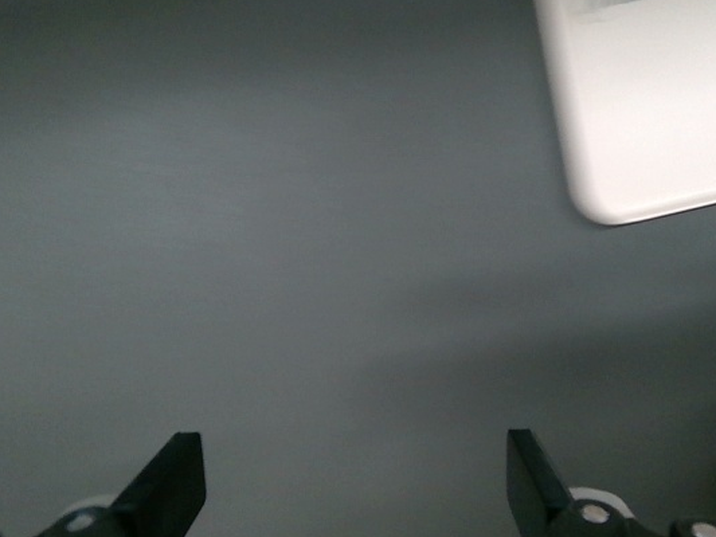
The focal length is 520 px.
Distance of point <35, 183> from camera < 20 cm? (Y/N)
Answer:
N
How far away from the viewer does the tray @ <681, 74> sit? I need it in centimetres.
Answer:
39.3 cm
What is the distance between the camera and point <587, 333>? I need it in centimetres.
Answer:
41.7 cm
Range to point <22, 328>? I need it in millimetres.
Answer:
424 mm
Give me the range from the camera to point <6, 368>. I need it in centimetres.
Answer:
42.7 cm
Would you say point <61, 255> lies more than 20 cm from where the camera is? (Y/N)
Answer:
Y
